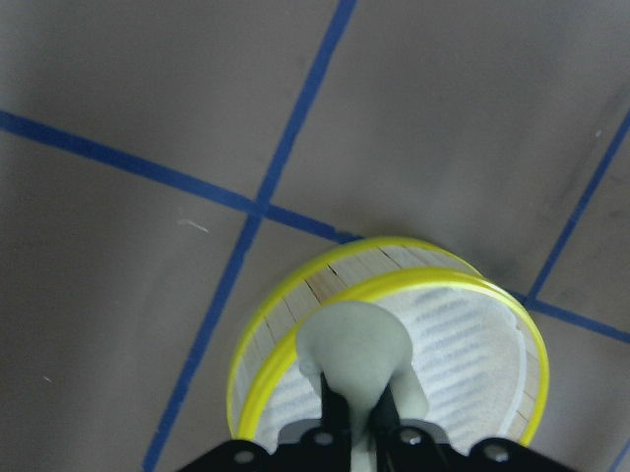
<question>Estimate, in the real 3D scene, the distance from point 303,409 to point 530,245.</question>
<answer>~21.7 cm</answer>
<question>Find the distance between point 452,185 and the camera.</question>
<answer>~32.4 cm</answer>
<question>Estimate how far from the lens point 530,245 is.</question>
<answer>~36.2 cm</answer>
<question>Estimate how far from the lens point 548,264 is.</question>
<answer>~37.5 cm</answer>
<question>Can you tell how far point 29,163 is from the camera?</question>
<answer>~24.3 cm</answer>
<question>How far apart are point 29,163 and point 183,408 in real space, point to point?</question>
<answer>~18.5 cm</answer>
